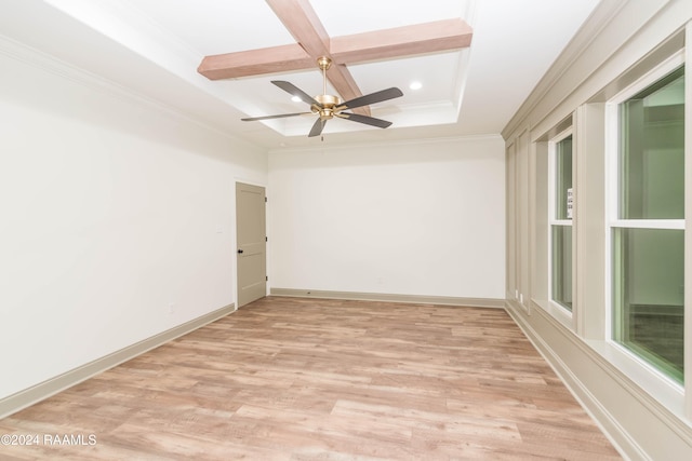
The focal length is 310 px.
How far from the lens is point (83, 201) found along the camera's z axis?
283 cm

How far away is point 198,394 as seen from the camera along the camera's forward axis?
101 inches

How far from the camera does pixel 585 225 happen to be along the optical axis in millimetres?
2369

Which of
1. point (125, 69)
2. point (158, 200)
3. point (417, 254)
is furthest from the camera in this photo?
point (417, 254)

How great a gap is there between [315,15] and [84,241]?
9.11 ft

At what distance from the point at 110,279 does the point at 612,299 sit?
435 cm

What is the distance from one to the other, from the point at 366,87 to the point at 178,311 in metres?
3.61

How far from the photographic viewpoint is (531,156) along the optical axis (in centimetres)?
358

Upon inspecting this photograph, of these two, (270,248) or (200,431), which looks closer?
(200,431)

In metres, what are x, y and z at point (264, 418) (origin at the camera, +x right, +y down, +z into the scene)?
(-0.58, 1.35, 2.24)

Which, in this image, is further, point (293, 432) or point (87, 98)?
point (87, 98)

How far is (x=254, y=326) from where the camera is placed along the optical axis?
4.25 meters

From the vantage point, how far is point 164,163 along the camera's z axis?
370cm

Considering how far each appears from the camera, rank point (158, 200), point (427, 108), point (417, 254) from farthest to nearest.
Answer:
1. point (417, 254)
2. point (427, 108)
3. point (158, 200)

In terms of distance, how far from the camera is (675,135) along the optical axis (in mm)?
1826

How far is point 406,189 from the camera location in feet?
17.6

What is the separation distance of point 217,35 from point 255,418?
10.2 feet

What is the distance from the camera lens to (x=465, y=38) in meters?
2.42

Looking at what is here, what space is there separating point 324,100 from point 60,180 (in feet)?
7.64

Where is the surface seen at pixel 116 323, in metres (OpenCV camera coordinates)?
(-2.29, 0.92, 3.12)

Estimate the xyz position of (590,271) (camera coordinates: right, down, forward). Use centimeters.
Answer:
(186, 31, 238)

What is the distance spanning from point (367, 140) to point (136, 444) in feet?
15.6

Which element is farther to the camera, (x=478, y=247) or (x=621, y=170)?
(x=478, y=247)
